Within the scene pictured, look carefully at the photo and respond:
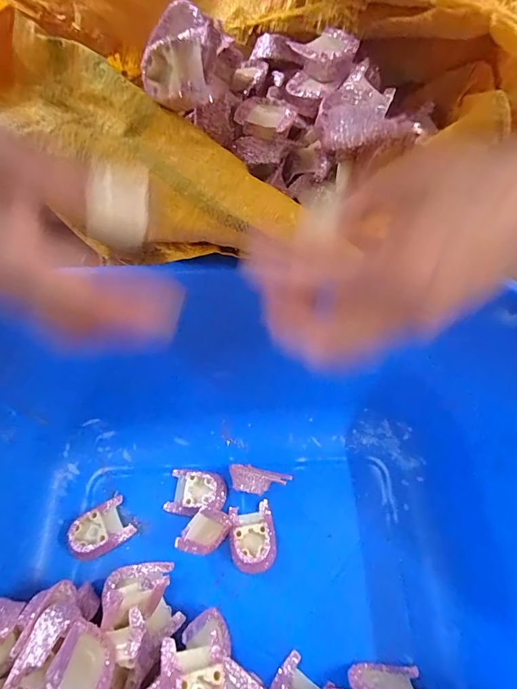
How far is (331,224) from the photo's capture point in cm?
17.5

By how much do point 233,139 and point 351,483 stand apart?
12.60 inches

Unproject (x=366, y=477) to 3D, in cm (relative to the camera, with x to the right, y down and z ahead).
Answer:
(10.7, 13.2, 38.0)

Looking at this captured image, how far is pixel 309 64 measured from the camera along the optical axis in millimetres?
319

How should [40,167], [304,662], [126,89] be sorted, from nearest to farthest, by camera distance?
[40,167] < [126,89] < [304,662]

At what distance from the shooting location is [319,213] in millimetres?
178

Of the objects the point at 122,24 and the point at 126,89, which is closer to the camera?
the point at 126,89

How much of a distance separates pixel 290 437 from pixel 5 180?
0.32m

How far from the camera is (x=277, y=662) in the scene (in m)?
0.31

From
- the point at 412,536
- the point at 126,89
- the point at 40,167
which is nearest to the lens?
the point at 40,167

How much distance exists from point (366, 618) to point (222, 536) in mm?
139

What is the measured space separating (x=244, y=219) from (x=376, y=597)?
33.0 cm

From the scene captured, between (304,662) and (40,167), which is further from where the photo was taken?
(304,662)

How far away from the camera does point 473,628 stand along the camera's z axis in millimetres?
295

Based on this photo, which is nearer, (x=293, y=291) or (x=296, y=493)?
(x=293, y=291)

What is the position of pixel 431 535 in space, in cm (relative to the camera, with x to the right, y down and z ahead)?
(15.2, 16.8, 33.8)

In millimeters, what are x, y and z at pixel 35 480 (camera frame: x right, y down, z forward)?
(-199, 121, 343)

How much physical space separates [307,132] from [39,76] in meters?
0.21

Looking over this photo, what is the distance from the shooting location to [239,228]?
239 millimetres

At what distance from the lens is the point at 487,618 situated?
292mm

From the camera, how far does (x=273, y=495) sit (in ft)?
1.22

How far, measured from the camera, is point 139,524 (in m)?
0.35

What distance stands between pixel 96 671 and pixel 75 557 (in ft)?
0.36
